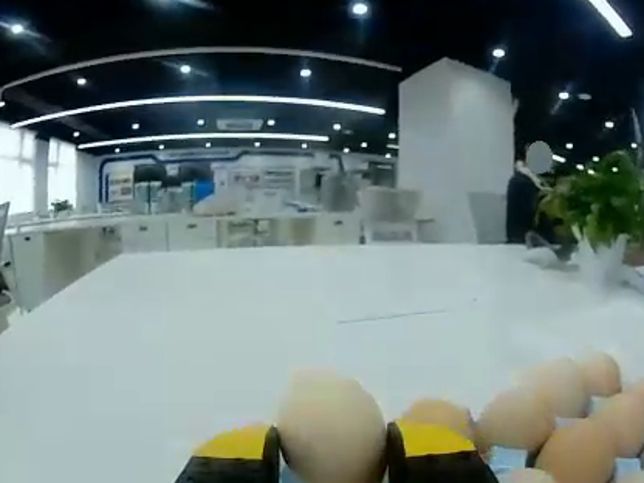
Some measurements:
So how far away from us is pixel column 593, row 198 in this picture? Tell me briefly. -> The depth is 0.59 metres.
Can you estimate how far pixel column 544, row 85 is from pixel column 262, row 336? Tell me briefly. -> It's about 4.72 metres.
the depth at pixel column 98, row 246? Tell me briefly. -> The camera is 2.71 metres from pixel column 98, row 246.
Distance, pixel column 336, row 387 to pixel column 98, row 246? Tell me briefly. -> The distance is about 3.42 metres.
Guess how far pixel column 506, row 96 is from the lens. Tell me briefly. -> Its depth is about 3.22 metres.
